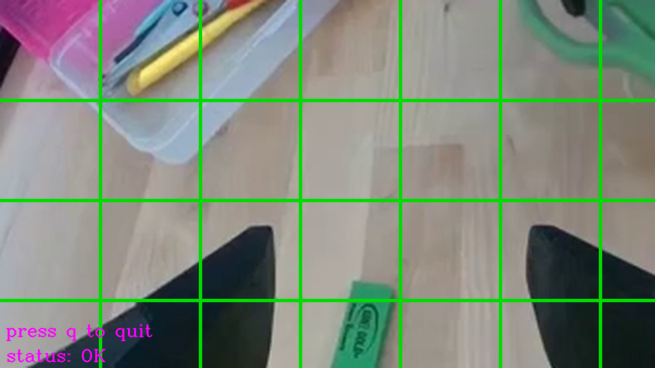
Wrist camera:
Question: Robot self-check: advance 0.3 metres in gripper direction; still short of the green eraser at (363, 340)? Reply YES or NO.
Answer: NO

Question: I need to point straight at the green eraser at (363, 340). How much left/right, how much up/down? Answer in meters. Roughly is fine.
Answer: Shift 0.00 metres to the left and 0.12 metres down.

